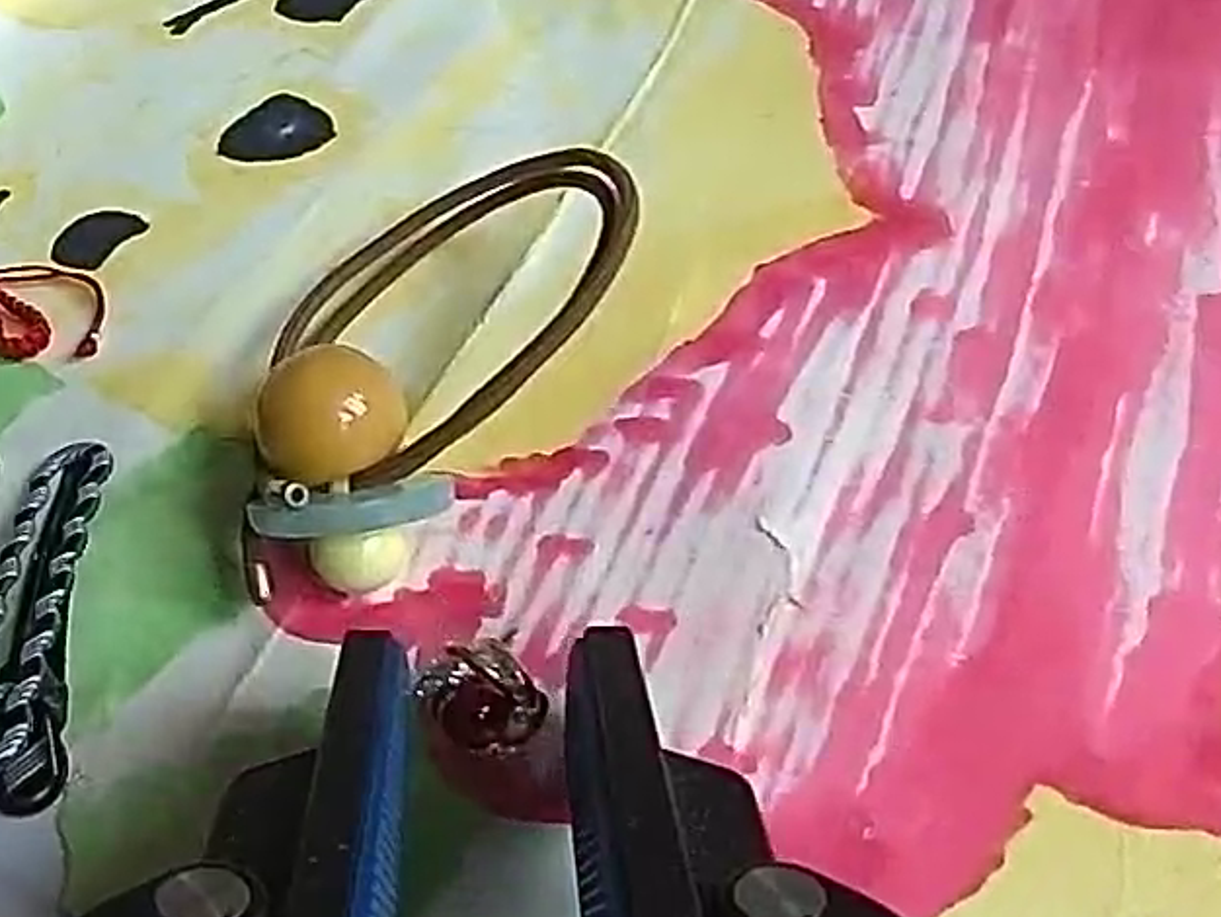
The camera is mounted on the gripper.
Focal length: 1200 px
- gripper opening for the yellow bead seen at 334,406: 18mm
